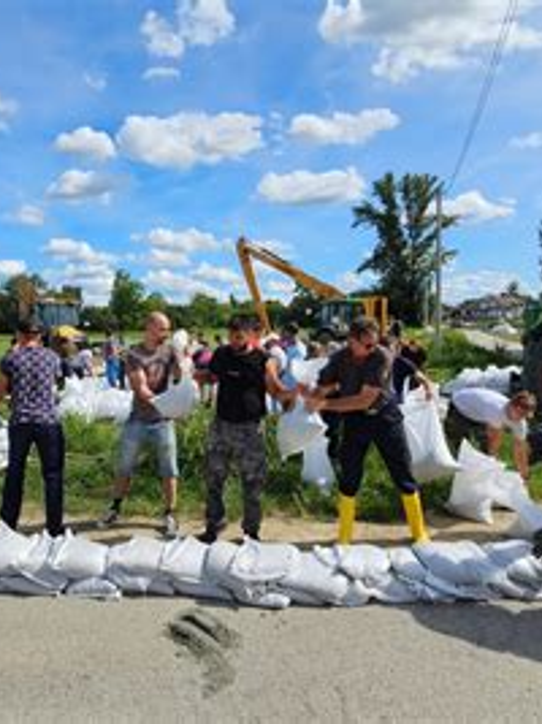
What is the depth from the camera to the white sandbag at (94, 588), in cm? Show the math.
Edges: (67, 587), (122, 592)
Actual size across the line of sight ≈ 30.3 cm
Size in pixels = √((122 − 67)² + (592 − 587)²) = 55 px
Focal length ≈ 710 px
Depth = focal length × actual size / size in pixels = 710 × 30.3 / 55 = 391.1 cm
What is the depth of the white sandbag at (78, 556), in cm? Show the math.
Edges: (49, 556), (107, 556)
Actual size across the line of sight ≈ 32.5 cm
Size in pixels = 107 − 49 = 58 px
Depth = focal length × actual size / size in pixels = 710 × 32.5 / 58 = 397.8 cm
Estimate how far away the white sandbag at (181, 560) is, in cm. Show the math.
Edges: (162, 560), (204, 560)
Actual size across the line of sight ≈ 23.1 cm
Size in pixels = 204 − 162 = 42 px
Depth = focal length × actual size / size in pixels = 710 × 23.1 / 42 = 390.5 cm
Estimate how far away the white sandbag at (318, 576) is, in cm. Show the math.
Edges: (291, 565), (348, 592)
Actual size across the line of sight ≈ 33.4 cm
Size in pixels = √((348 − 291)² + (592 − 565)²) = 63 px
Depth = focal length × actual size / size in pixels = 710 × 33.4 / 63 = 376.4 cm
